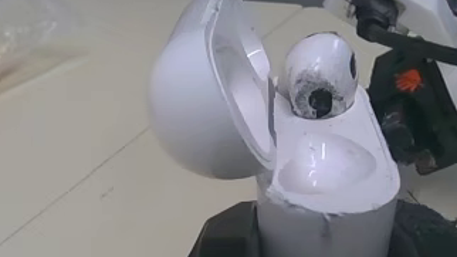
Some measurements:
Operator: Which piece, right or left, would the earbud at <321, 66> land in if the picture were sliced top to bottom at a point between the lid and the earbud at <321, 66>?
A. right
B. left
Robot: A
Operator: Which edge of the photo, right or left, is the earbud at <321, 66> farther from?
A. right
B. left
Robot: B
